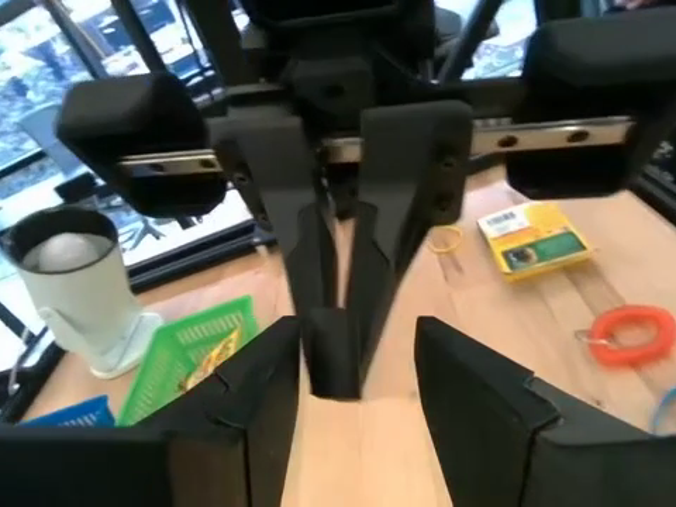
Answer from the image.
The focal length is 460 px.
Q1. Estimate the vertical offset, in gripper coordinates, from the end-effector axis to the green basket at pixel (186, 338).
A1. Down: 18.5 centimeters.

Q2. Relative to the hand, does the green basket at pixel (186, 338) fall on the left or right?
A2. Left.

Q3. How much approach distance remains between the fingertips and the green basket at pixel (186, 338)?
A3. 32.0 centimeters.

